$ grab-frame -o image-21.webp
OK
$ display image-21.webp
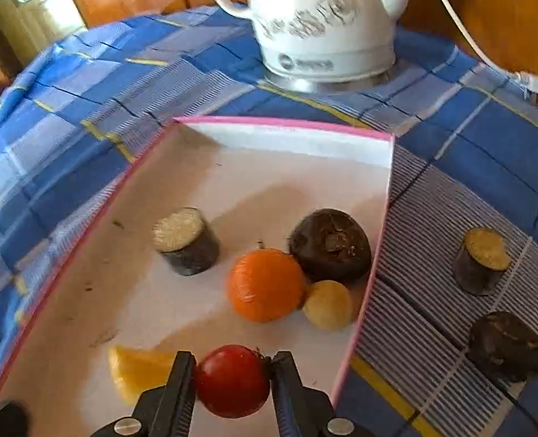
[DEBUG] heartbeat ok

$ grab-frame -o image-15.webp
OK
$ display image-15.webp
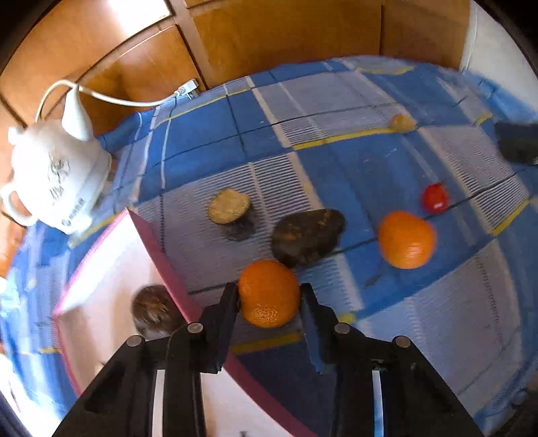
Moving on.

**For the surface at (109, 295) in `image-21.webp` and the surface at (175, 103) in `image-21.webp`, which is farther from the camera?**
The surface at (175, 103) in `image-21.webp`

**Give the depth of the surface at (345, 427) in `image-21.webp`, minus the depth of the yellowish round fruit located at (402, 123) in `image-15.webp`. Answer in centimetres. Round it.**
-9cm

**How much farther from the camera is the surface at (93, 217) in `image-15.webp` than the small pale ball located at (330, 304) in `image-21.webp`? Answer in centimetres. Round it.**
5cm

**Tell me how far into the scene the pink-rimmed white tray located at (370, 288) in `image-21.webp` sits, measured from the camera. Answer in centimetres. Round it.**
About 16cm

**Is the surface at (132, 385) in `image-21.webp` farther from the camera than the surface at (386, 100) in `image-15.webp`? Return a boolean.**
False

